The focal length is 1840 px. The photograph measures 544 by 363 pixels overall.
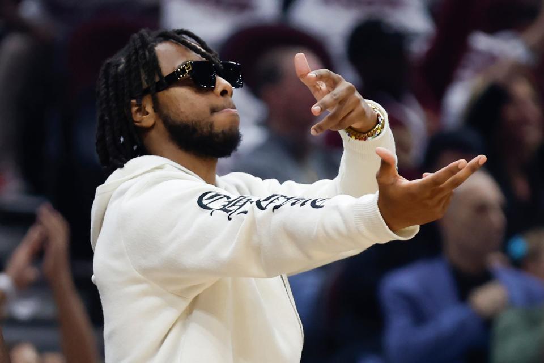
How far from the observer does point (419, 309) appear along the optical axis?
9.39 metres

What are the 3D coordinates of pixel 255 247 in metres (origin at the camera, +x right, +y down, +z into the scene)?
(-0.04, 0.15, 4.36)

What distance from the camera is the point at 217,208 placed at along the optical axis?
4492 mm

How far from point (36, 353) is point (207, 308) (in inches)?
150

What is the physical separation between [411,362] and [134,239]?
15.1ft

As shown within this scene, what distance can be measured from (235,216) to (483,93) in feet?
25.1

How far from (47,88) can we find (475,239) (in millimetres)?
2695

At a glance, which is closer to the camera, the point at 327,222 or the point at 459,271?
the point at 327,222

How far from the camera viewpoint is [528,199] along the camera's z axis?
1152cm

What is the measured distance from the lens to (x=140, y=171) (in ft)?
16.3

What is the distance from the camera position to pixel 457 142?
10.9 m

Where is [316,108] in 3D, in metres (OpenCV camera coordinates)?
(0.11, -0.18, 4.49)

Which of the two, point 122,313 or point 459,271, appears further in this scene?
point 459,271

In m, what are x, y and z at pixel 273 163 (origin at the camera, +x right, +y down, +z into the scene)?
(0.01, -0.10, 10.13)

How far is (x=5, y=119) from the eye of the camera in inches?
413

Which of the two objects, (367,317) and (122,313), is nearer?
(122,313)

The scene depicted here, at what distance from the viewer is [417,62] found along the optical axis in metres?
12.1

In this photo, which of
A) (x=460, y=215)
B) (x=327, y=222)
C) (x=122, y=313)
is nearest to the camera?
(x=327, y=222)

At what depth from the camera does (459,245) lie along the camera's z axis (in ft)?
31.8

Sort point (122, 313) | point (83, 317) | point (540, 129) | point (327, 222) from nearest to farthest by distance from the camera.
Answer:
point (327, 222) → point (122, 313) → point (83, 317) → point (540, 129)

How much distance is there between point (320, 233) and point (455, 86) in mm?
8215

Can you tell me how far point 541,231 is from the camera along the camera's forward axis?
35.7ft

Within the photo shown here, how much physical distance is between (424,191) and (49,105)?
6967 millimetres
